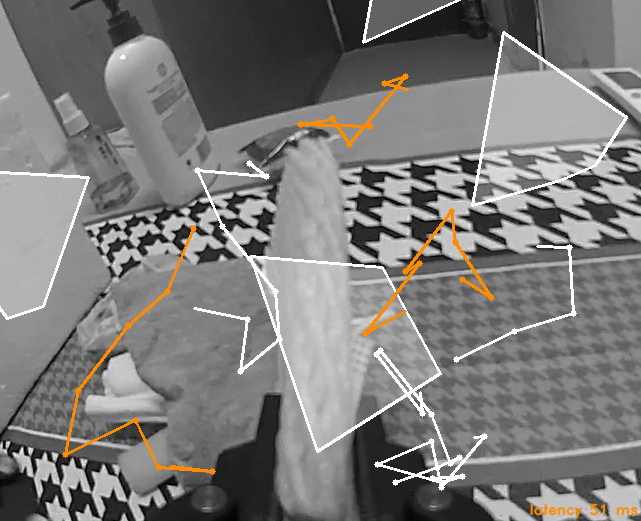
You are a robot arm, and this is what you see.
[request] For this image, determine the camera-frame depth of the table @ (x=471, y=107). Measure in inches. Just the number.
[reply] 15.2
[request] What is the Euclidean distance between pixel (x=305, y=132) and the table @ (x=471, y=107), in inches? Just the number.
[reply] 5.9
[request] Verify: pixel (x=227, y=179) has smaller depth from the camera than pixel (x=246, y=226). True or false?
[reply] False
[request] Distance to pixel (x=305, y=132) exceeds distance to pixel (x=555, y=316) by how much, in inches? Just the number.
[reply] 6.6
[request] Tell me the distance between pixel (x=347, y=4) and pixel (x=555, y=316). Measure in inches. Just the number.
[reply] 149.6
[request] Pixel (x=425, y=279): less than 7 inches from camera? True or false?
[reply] False
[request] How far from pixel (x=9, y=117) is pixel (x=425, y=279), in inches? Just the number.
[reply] 10.8
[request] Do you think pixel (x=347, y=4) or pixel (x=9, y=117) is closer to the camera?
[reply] pixel (x=9, y=117)
